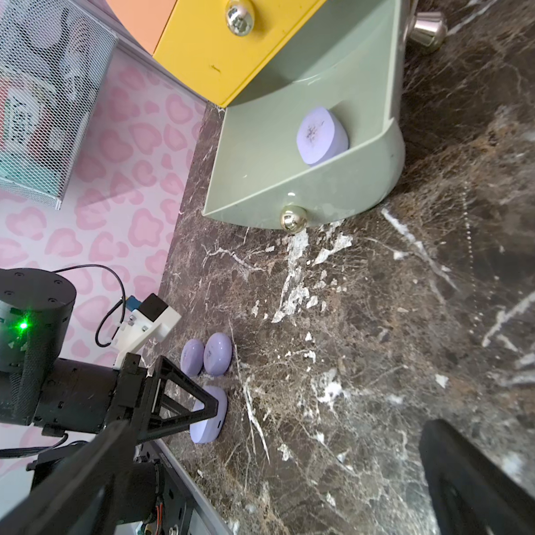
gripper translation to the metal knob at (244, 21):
Left: 2 cm; up: 14 cm; forward: 21 cm.
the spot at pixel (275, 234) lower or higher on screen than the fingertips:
Higher.
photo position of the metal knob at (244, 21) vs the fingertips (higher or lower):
Higher.
